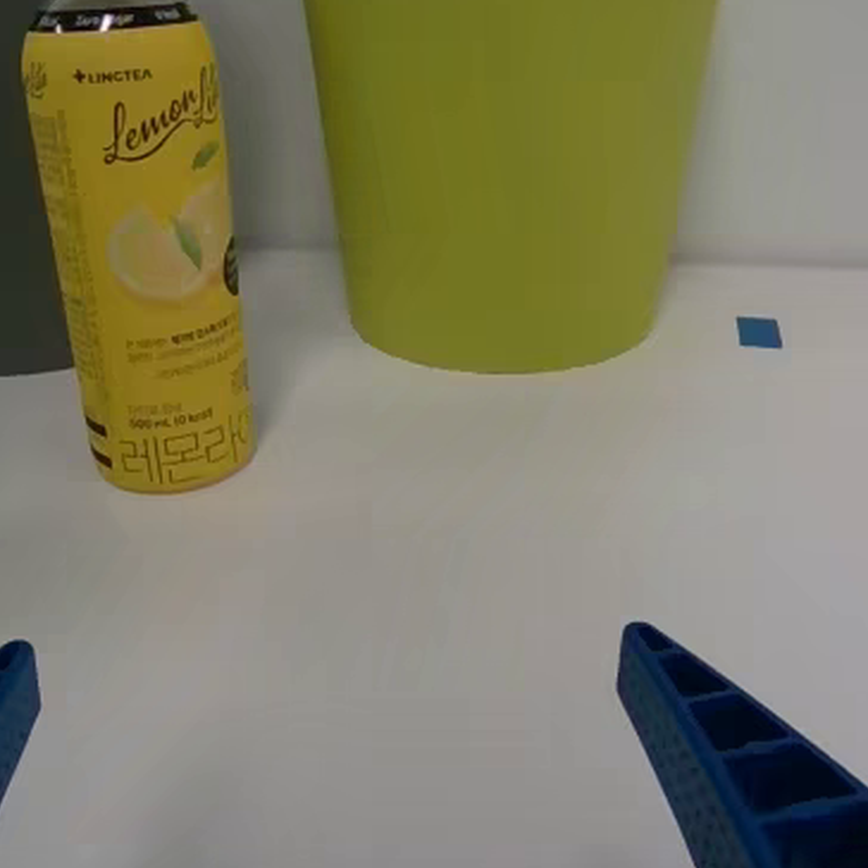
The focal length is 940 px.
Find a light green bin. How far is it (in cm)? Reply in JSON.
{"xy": [511, 44], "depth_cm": 36.1}
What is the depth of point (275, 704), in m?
0.252
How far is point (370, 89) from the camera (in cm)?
39.6
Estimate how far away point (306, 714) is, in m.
0.248
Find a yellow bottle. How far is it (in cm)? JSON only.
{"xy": [125, 113], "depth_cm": 28.7}
